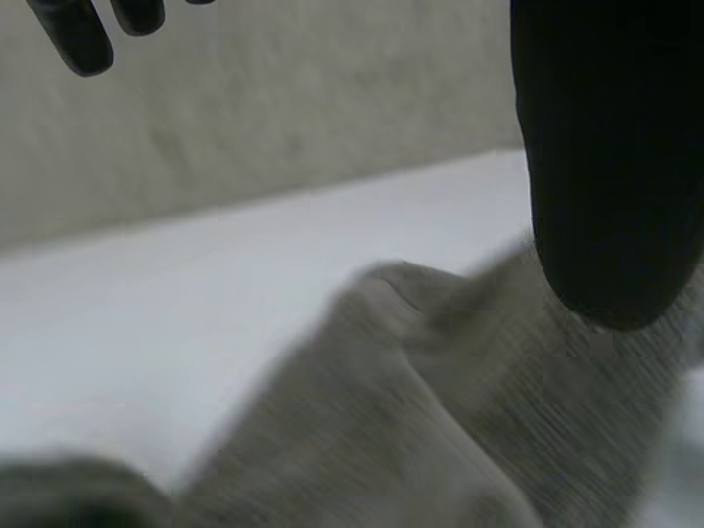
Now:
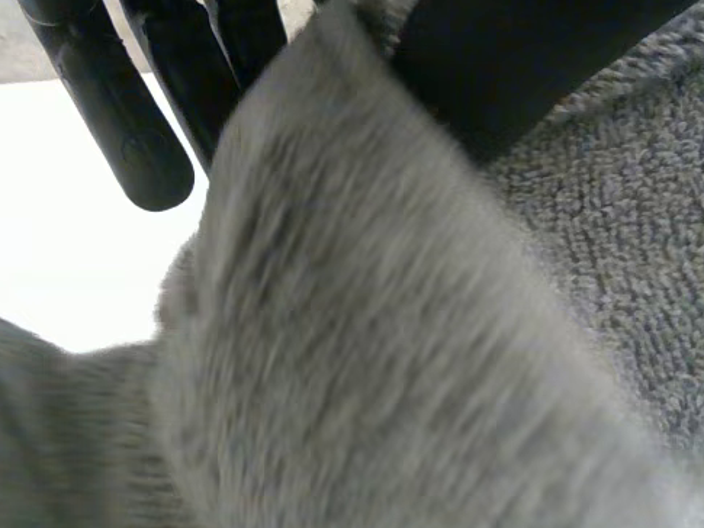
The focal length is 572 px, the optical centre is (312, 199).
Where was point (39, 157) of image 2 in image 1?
[59, 315]
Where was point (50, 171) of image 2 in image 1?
[69, 328]
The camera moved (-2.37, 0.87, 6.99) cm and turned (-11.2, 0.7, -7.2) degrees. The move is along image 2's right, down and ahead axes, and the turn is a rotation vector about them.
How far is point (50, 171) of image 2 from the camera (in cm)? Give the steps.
Same point in image 1: (69, 328)
Lens distortion: small
With the camera's turn undone = (69, 328) rotated by (11.2, -0.7, 7.2) degrees = (58, 184)
Parallax in y = 184 - 171 = 13 px
Pixels from centre = 184 - 199 = -15 px
Depth = (focal length × move down - pixels from centre × move ahead) / parallax = (572 × 0.87 - (-15) × 6.99) / 13 = (497.64 - (-104.85)) / 13 = 602.49 / 13 = 46.3 cm
